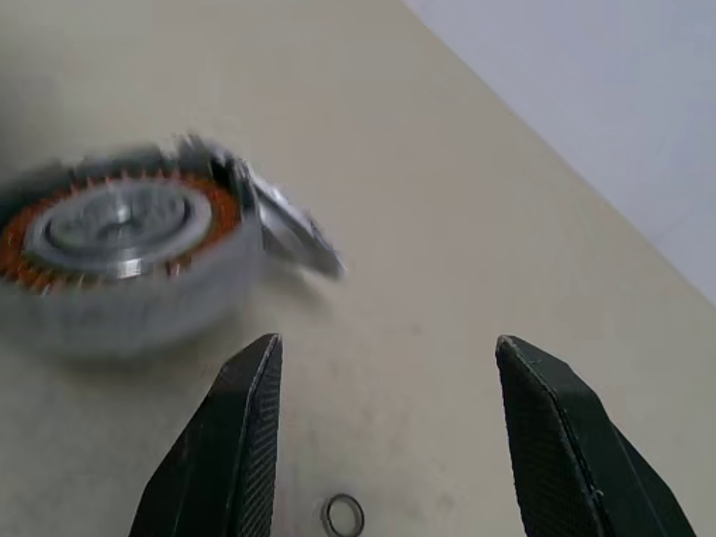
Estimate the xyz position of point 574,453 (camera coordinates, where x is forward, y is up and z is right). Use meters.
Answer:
(0.072, -0.024, 0.027)

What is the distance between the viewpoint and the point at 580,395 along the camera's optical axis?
80mm

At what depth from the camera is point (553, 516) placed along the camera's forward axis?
7.6 cm

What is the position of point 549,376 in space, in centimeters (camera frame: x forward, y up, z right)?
(8.4, -1.6, 2.8)

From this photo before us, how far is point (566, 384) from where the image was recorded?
0.082 m

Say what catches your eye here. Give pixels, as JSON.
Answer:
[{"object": "tiny thin wire ring", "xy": [343, 515]}]

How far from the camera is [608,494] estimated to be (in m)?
0.066

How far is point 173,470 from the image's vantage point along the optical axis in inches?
2.71

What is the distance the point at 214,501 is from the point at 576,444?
4.6cm

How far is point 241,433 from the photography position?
73mm

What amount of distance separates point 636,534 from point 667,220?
595 mm

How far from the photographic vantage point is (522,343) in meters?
0.094

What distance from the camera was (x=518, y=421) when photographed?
0.092 m

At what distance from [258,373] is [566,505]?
46mm
